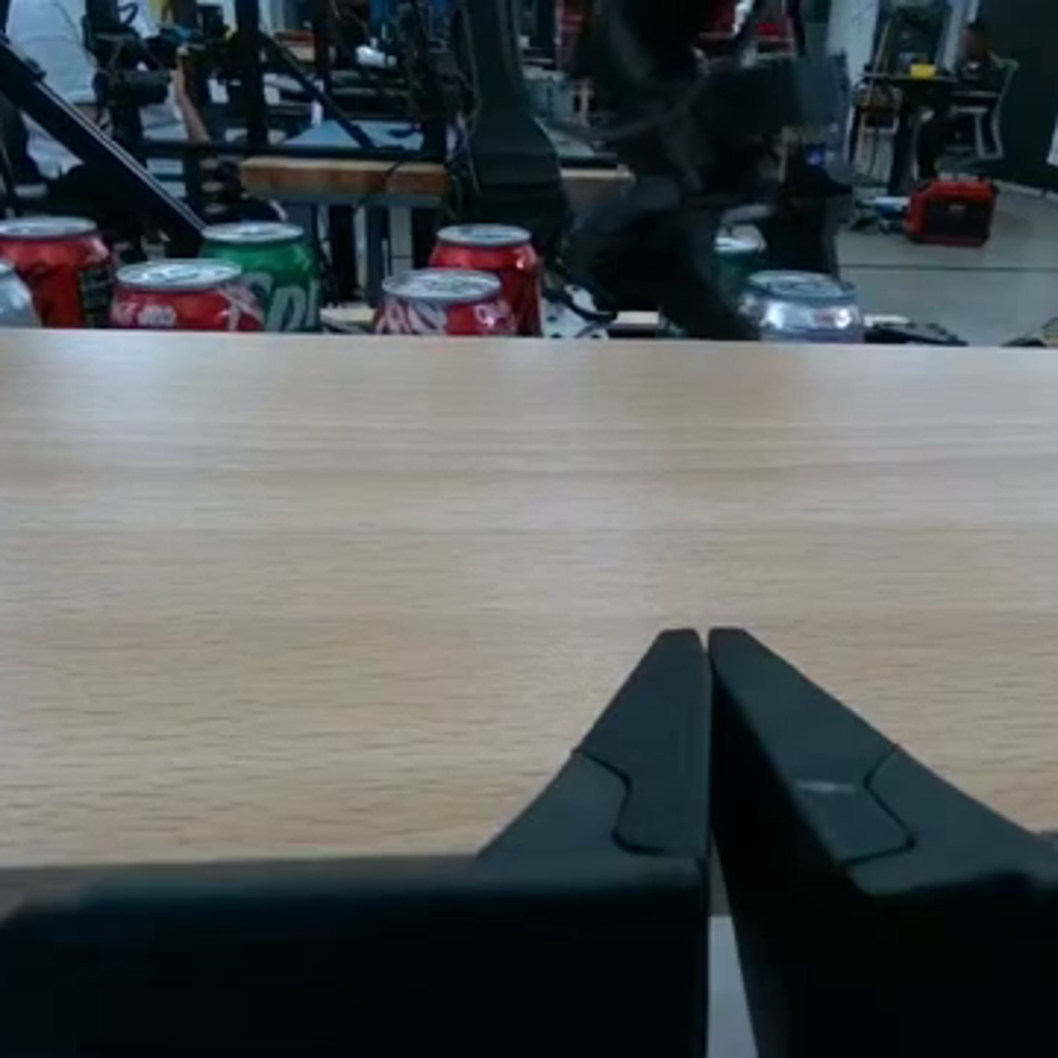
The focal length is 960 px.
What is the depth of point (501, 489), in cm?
18.0
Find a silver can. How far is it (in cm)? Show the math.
Position in the image: (797, 304)
Edges: (742, 307), (859, 307)
Size in the image = 859 − 742 = 117 px
Actual size ≈ 6.3 cm
Depth = focal length × actual size / size in the image = 960 × 6.3 / 117 = 51.7 cm
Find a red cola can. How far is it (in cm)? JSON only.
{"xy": [489, 248], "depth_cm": 53.7}
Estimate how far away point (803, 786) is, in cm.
7.0
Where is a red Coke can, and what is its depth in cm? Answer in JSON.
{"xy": [183, 295], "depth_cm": 42.7}
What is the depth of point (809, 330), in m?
0.489
